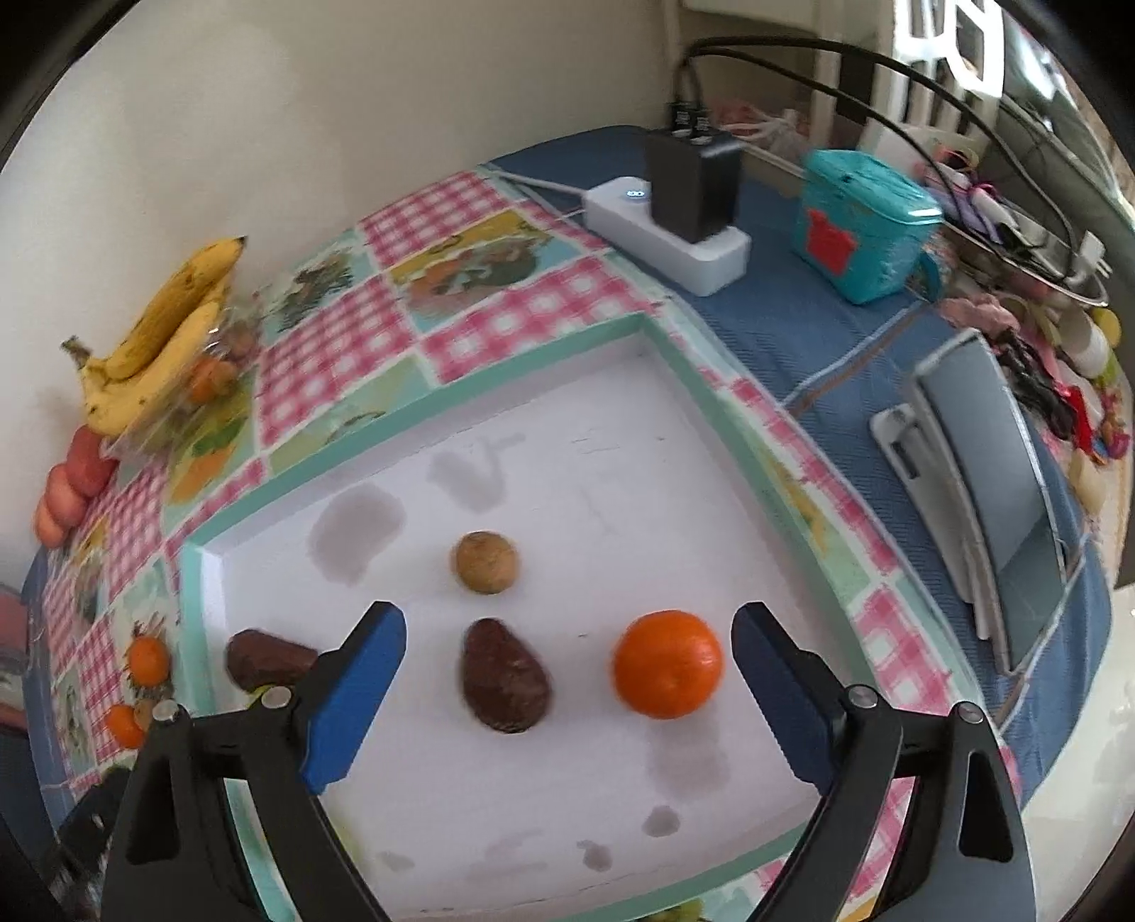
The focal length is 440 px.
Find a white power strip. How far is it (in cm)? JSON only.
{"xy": [695, 262], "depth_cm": 21.7}
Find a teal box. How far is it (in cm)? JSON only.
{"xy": [861, 227], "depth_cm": 17.3}
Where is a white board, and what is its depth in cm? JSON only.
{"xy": [567, 462], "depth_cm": 19.6}
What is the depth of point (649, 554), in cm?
17.4
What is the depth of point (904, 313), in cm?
20.9
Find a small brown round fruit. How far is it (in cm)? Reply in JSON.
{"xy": [484, 562], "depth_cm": 15.9}
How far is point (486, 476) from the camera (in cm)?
19.9
